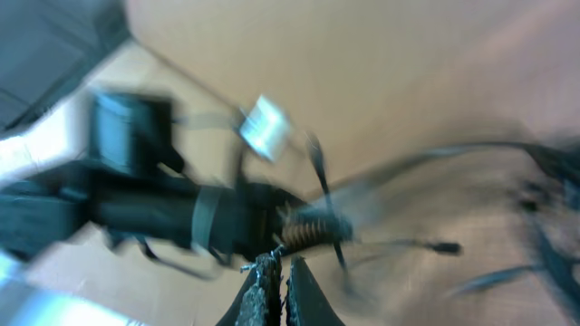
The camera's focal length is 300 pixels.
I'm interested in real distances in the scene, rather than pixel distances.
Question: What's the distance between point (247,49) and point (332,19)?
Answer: 277 millimetres

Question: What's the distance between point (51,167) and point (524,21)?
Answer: 635 millimetres

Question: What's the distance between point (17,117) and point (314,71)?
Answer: 3253 millimetres

